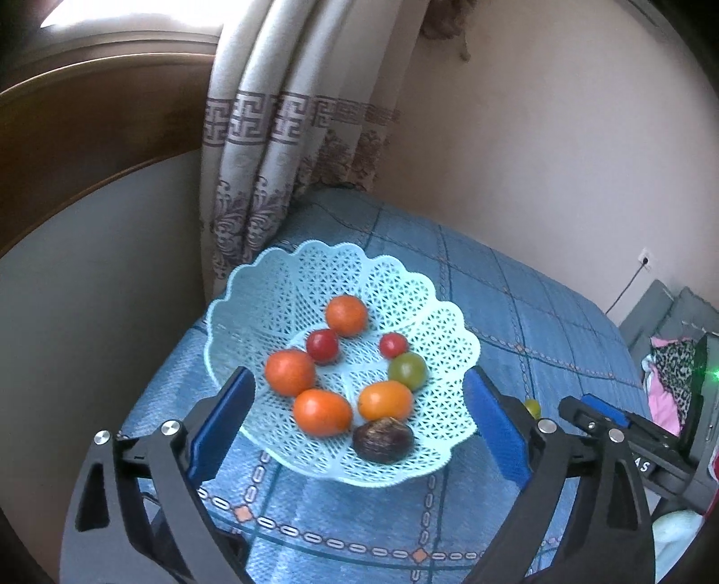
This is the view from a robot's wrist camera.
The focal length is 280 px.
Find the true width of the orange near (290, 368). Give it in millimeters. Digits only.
36
